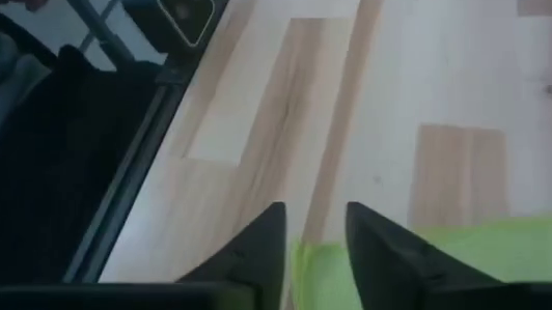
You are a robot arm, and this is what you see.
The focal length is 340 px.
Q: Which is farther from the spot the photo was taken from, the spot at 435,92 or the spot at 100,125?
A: spot at 100,125
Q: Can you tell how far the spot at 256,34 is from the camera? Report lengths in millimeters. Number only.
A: 228
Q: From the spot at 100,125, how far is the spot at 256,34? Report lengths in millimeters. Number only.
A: 122
